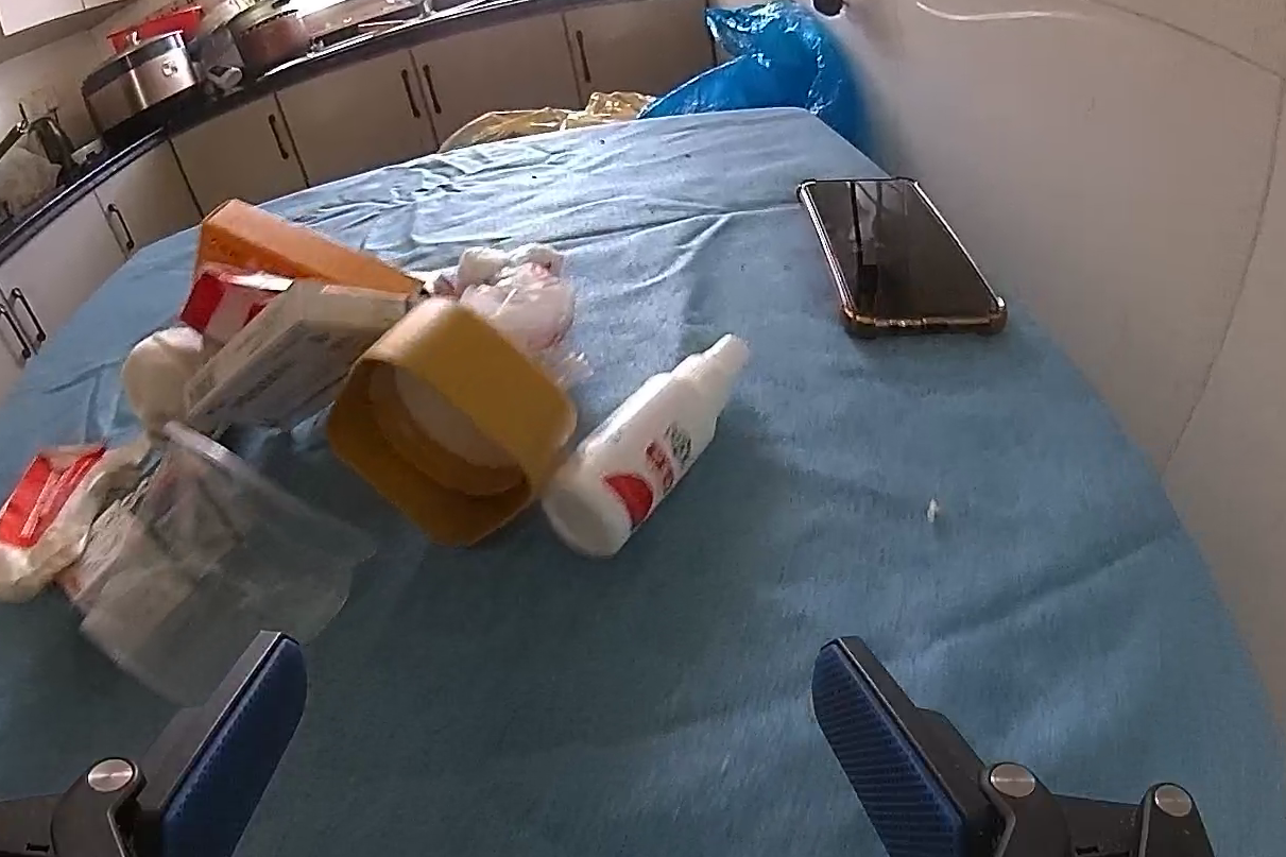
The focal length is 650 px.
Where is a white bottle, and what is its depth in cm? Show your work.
Position in the image: (644, 452)
Edges: (616, 409), (688, 471)
Apparent size = √((688 − 616)² + (471 − 409)²) = 95 px
True size ≈ 3.0 cm
Depth = focal length × true size ÷ apparent size = 650 × 3.0 ÷ 95 = 20.5 cm
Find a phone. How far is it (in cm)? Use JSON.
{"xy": [898, 256], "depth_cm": 28.2}
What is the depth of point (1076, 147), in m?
0.290
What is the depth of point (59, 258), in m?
1.044
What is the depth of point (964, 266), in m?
0.264
